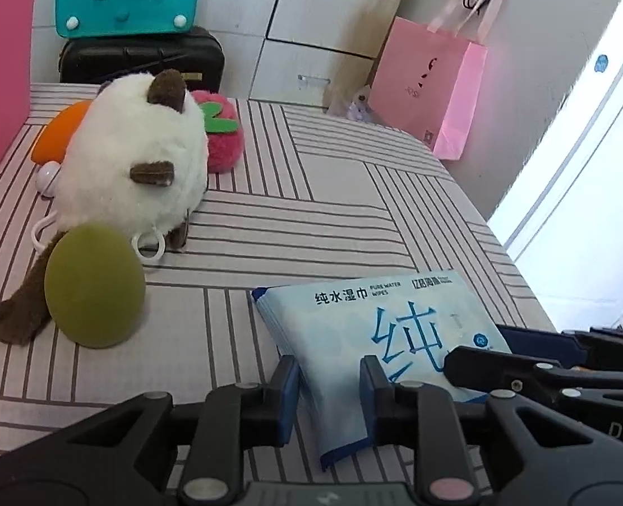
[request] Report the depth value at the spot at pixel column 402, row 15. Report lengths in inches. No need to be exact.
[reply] Roughly 41 inches
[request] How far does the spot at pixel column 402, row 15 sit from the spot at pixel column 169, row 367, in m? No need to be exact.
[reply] Roughly 1.18 meters
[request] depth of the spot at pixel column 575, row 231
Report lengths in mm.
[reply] Roughly 837 millimeters
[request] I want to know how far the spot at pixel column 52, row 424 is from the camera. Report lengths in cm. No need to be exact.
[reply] Roughly 12 centimeters
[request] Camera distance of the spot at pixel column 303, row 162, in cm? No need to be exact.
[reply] Roughly 30 centimeters
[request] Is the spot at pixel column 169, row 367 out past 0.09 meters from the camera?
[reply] Yes
